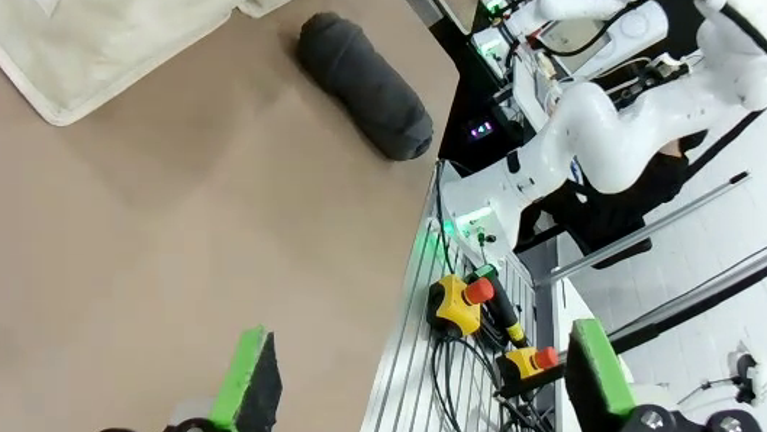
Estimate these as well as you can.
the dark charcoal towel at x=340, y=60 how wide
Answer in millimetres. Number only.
71
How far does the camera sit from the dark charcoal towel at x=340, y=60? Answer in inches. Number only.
23.0
